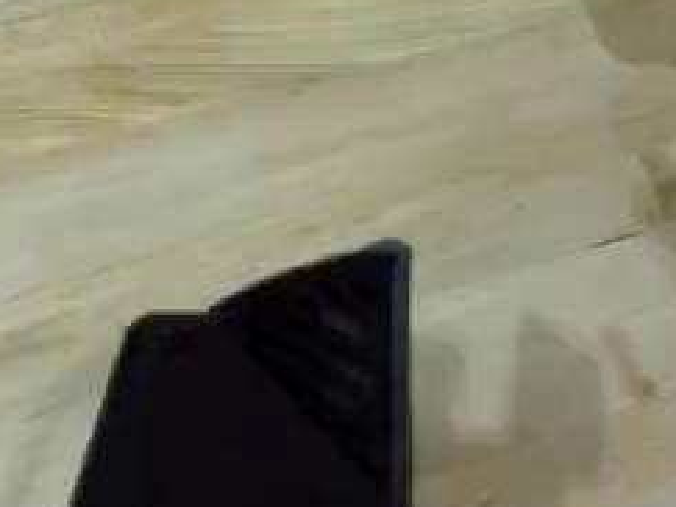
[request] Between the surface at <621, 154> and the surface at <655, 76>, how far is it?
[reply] The distance from the surface at <655, 76> to the surface at <621, 154> is 5.6 cm.
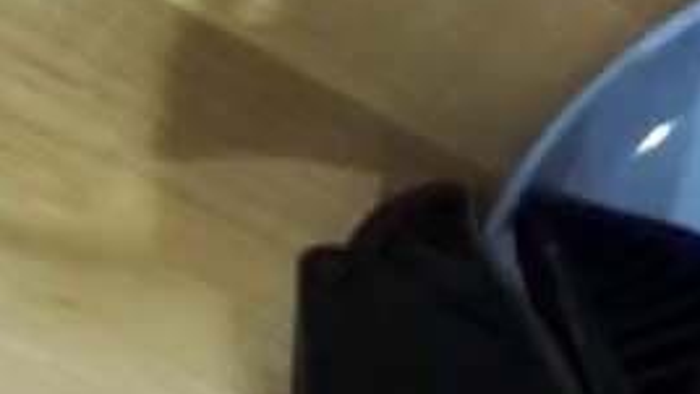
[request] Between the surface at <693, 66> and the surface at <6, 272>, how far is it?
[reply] The distance from the surface at <6, 272> to the surface at <693, 66> is 15.5 cm.
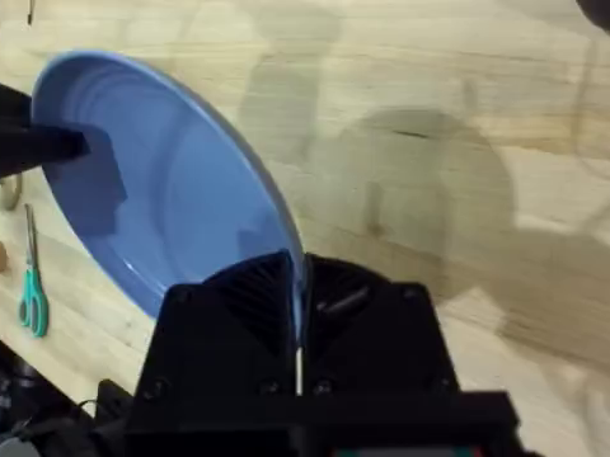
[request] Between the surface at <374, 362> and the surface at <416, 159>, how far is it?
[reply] The distance from the surface at <416, 159> to the surface at <374, 362> is 28.0 cm.
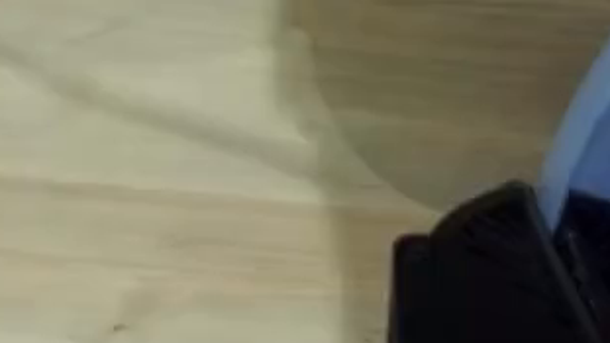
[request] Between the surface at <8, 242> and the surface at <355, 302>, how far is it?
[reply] The distance from the surface at <355, 302> to the surface at <8, 242> is 15.1 cm.
